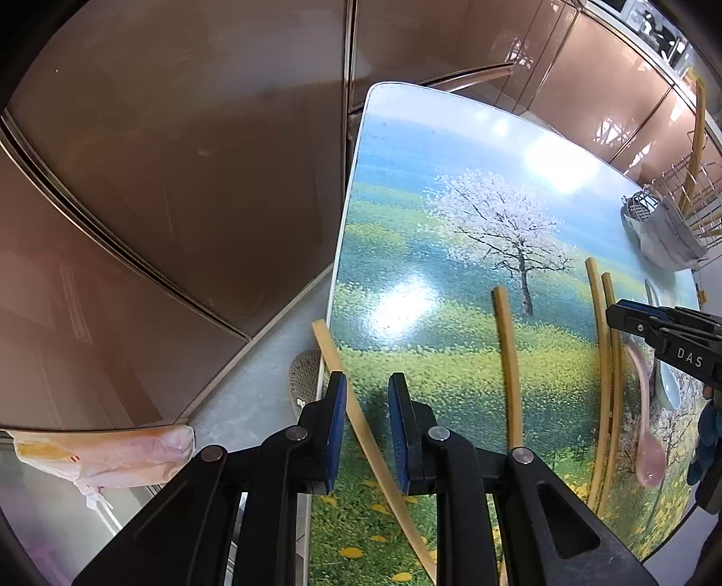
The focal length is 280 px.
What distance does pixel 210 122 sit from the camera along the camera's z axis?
0.486 feet

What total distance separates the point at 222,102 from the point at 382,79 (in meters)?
0.194

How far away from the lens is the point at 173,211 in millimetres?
182

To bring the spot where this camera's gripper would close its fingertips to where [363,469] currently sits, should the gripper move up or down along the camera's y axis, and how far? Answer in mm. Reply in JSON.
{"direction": "down", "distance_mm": 51}

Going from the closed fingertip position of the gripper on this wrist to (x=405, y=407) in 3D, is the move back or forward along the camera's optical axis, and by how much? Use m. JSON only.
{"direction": "back", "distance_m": 0.038}

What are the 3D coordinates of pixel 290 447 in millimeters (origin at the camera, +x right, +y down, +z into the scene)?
(-22, 40, 70)

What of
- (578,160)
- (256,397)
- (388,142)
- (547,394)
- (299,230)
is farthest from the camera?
(256,397)

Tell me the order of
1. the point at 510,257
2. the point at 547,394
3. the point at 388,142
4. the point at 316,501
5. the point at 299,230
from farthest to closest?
the point at 299,230, the point at 388,142, the point at 510,257, the point at 547,394, the point at 316,501

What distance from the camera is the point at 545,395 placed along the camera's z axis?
0.146 meters

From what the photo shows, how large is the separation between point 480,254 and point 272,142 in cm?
20.6

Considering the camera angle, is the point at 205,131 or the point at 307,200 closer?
the point at 205,131

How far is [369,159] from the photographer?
0.186 metres

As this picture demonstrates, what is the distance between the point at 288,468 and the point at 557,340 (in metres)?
0.181

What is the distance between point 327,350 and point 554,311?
15.6cm

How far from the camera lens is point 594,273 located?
7.02 inches

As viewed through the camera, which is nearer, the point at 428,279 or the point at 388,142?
the point at 428,279

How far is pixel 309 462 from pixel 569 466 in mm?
184

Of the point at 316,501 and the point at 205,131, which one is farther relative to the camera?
the point at 205,131

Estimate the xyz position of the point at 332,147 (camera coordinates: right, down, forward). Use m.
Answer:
(-0.040, -0.190, 0.292)

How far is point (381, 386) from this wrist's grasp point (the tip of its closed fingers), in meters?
0.015

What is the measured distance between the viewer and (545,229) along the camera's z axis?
0.610 feet

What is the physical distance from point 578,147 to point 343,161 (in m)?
0.325

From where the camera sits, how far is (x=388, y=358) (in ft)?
0.477

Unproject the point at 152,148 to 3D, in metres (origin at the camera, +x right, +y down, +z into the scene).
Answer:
(-0.145, -0.107, 0.123)

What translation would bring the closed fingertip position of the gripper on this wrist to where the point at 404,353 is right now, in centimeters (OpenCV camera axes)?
(2.1, -1.0, 1.6)

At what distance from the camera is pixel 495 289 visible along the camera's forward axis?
162mm

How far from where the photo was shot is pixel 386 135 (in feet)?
0.643
